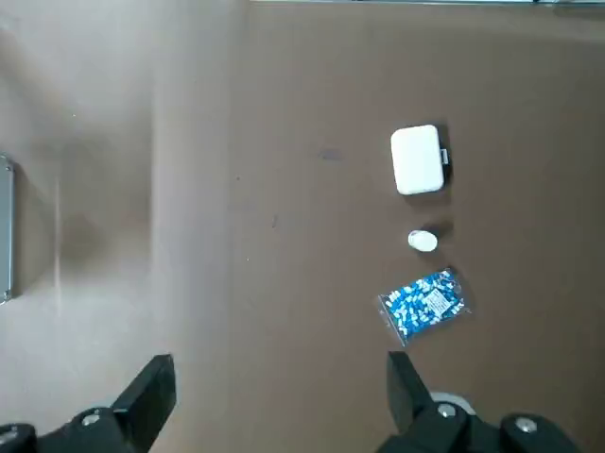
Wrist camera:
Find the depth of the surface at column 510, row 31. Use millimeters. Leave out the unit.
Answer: 620
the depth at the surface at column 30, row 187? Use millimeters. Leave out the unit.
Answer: 625
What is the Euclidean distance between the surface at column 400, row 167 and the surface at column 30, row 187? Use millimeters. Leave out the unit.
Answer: 631
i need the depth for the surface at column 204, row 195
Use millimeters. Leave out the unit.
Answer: 628
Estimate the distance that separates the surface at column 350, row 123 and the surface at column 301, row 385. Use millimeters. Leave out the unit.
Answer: 468
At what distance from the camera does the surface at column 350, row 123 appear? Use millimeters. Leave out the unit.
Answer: 624
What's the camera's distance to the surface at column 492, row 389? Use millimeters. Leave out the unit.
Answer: 652
